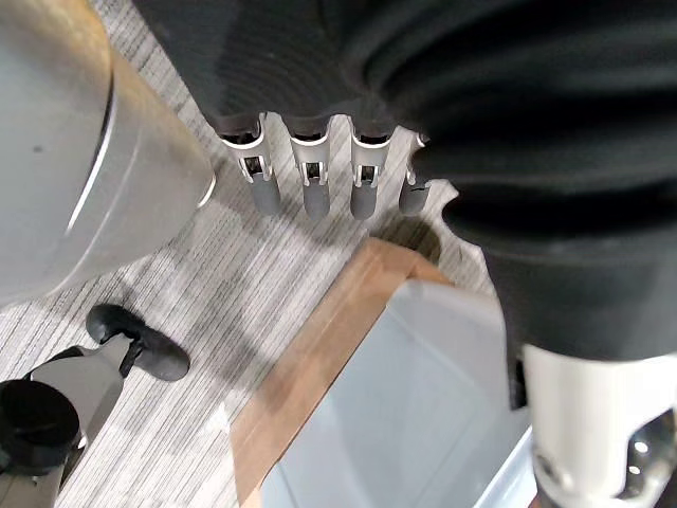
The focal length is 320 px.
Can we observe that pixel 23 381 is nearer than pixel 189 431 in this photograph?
Yes

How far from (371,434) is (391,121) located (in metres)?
0.39

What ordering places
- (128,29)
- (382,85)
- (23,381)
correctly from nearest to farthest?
(382,85) < (23,381) < (128,29)

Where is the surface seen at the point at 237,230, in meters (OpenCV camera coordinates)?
(-0.194, -0.061, 0.562)

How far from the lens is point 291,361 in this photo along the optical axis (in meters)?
0.63

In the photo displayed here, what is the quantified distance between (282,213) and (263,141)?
471mm

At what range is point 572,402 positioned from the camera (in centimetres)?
5.4

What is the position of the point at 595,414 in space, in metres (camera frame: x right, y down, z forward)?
(0.041, 0.025, 0.052)

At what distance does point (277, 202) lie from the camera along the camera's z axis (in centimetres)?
16.3

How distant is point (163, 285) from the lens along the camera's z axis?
54.2 cm

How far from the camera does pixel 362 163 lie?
138 mm

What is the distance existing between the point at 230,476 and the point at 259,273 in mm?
460

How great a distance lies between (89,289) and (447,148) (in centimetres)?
62.4

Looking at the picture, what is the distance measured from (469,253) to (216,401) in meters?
0.67

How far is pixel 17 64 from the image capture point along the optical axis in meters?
0.08

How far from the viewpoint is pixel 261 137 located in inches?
4.73

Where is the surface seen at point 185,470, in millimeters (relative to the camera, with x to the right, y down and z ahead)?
(-327, 414, 644)

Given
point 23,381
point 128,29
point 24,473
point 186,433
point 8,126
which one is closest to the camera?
point 8,126

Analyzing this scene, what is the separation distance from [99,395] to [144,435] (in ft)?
1.08

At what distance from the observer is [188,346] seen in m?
0.58

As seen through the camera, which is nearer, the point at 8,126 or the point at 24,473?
the point at 8,126

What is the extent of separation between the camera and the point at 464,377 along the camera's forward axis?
0.34 meters

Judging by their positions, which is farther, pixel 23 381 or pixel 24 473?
pixel 23 381
